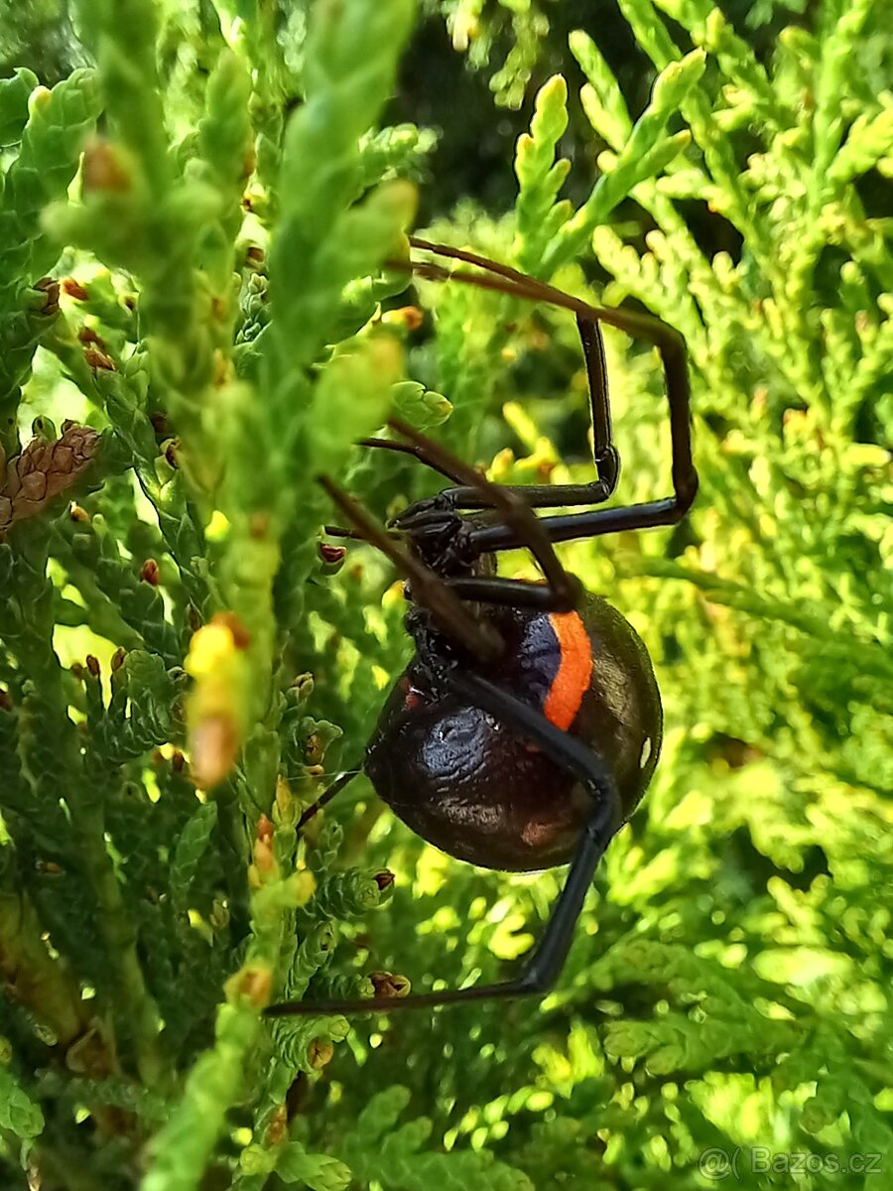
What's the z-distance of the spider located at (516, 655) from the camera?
7.0 centimetres
